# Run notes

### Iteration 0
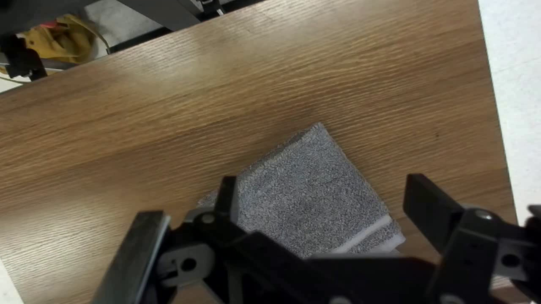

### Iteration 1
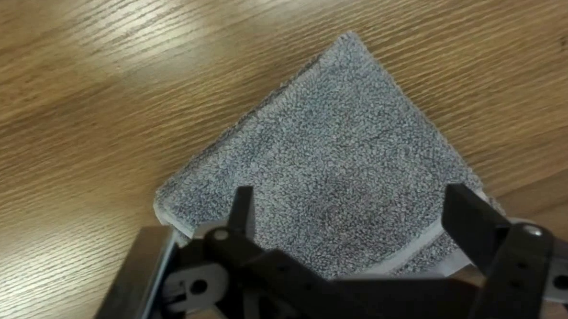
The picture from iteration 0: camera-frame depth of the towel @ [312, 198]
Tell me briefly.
Somewhere near 35.4 centimetres.
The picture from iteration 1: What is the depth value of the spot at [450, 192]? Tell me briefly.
Depth: 15.4 centimetres.
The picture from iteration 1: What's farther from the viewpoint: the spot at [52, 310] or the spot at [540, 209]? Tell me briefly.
I'd go with the spot at [52, 310].
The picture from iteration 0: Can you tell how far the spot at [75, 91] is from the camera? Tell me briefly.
It's roughly 35.6 centimetres from the lens.
